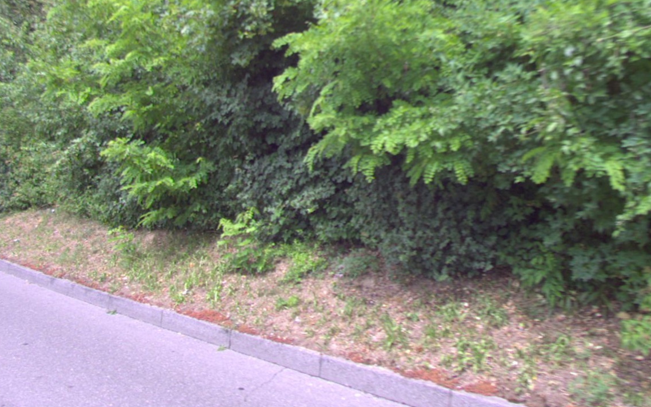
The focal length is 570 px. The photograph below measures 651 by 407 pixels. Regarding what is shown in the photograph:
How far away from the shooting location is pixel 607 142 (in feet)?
9.14

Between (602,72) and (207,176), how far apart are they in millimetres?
4246

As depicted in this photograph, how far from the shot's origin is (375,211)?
186 inches

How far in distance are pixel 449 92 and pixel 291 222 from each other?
2.35m

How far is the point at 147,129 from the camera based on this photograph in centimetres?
703

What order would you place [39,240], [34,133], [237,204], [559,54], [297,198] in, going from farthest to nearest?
[34,133]
[39,240]
[237,204]
[297,198]
[559,54]

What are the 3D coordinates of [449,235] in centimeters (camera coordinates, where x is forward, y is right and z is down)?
(418, 90, 22)

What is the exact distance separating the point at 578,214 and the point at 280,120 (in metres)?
2.84

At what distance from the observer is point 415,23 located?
3676mm

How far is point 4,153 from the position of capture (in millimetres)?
10574

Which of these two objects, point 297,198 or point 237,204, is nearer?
point 297,198

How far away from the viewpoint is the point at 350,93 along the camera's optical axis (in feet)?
14.4

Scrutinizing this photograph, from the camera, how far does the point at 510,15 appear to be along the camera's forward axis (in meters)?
3.23

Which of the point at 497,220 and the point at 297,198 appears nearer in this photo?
the point at 497,220

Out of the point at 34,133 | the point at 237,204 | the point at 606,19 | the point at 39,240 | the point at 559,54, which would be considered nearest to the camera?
the point at 606,19

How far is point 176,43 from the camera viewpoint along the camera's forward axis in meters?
5.67

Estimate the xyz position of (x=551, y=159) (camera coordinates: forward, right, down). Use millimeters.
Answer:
(3257, 1287, -247)

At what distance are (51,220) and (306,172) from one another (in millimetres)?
6122

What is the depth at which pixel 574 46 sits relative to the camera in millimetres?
2969

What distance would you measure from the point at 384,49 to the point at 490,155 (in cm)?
101

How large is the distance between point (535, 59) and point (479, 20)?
0.44 metres

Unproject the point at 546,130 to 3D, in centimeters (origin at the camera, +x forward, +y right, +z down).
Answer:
(336, 130, -42)

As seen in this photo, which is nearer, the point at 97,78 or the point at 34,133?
the point at 97,78
